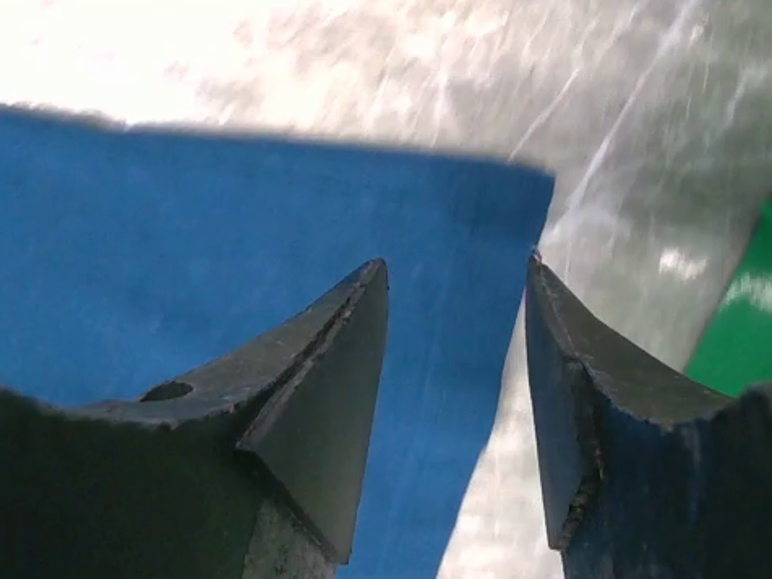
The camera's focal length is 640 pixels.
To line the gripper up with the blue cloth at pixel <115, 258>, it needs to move 0.10m to the left.
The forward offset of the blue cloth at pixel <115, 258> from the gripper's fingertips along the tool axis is 0.02m.
